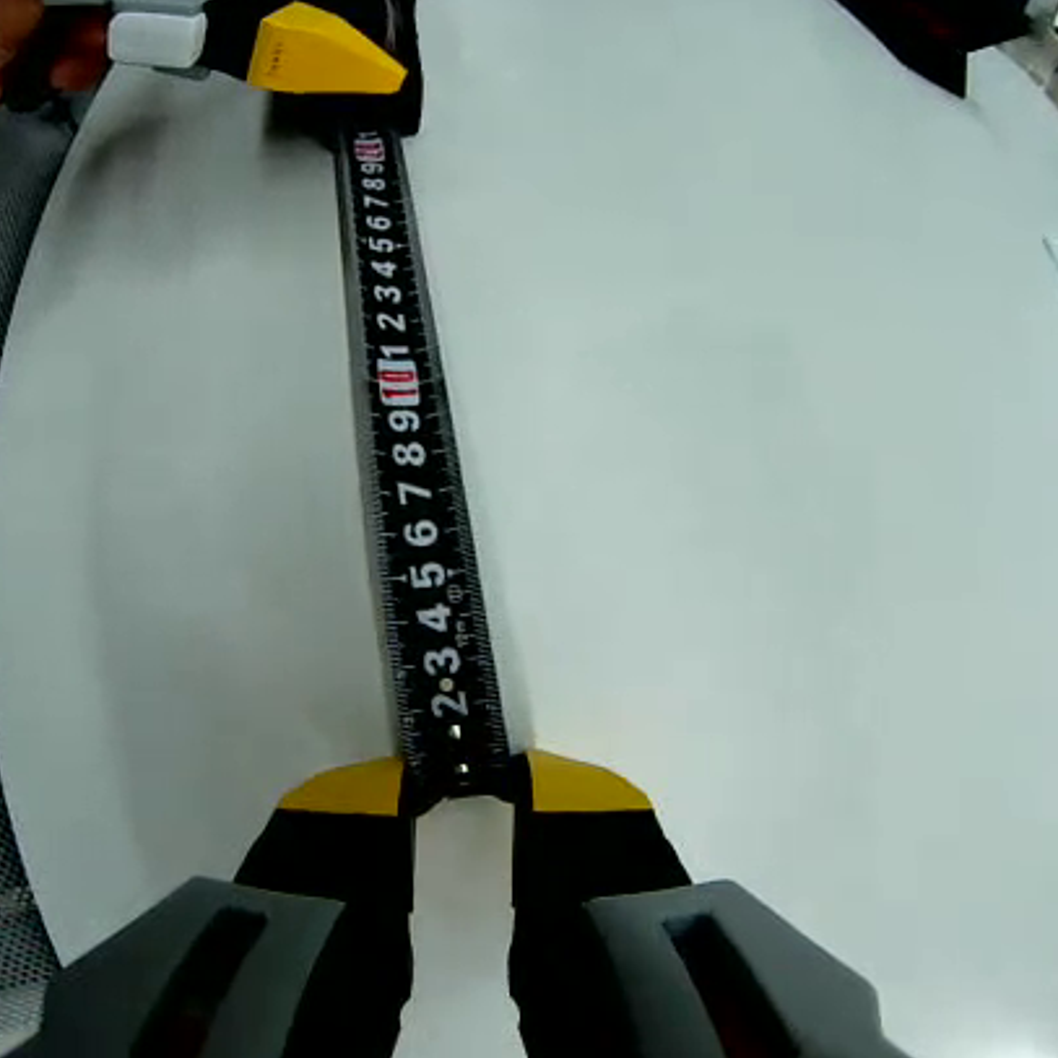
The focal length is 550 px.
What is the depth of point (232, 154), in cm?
18.4
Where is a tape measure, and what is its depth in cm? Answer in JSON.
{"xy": [435, 625], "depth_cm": 11.1}
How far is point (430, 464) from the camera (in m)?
0.12
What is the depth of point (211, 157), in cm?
18.5
